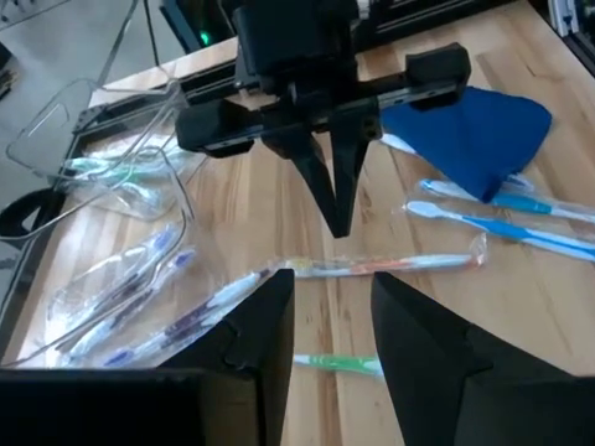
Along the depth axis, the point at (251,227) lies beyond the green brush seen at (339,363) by 5.2 inches.
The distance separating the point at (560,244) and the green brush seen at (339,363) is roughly 8.3 inches.
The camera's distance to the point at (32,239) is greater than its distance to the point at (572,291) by 10.3 inches.
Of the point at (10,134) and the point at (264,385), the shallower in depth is the point at (264,385).
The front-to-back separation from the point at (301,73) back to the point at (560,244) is 3.5 inches.
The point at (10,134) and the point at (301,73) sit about 137.7 inches from each other.
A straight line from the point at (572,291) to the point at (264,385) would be 13.3 inches long.
